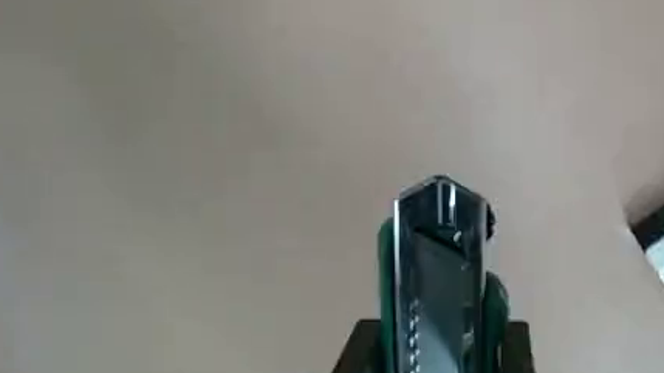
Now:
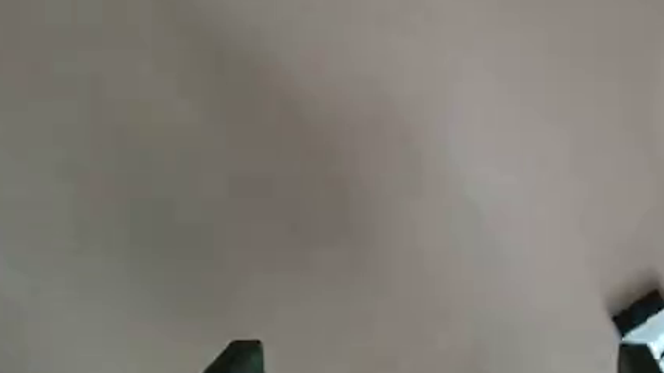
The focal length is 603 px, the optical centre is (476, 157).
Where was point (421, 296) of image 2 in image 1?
[386, 195]
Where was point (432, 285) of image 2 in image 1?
[400, 180]
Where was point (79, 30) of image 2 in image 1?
out of view
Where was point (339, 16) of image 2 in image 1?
out of view
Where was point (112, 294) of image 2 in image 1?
out of view
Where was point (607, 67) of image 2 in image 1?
out of view
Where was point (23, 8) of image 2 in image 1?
out of view
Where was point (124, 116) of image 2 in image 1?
out of view
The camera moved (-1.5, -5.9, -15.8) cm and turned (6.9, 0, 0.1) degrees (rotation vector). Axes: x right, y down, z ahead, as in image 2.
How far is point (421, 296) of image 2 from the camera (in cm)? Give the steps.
Same point in image 1: (386, 195)
Lens distortion: small
Corrected for the turn = (386, 195) rotated by (-6.9, 0, -0.1) degrees = (385, 269)
Shift in x = 385 - 421 = -36 px
Pixels from centre = 385 - 476 = -91 px
Depth = (focal length · move right - pixels from centre · move ahead) / shift = (603 · (-1.5) - (-91) · (-15.8)) / (-36) = (-904.5 - 1437.8) / (-36) = -2342.3 / (-36) = 65.1 cm
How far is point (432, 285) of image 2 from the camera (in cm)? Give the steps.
Same point in image 1: (400, 180)
Lens distortion: small
Corrected for the turn = (400, 180) rotated by (-6.9, 0, -0.1) degrees = (399, 254)
Shift in x = 399 - 432 = -33 px
Pixels from centre = 399 - 476 = -77 px
Depth = (focal length · move right - pixels from centre · move ahead) / shift = (603 · (-1.5) - (-77) · (-15.8)) / (-33) = (-904.5 - 1216.6) / (-33) = -2121.1 / (-33) = 64.3 cm
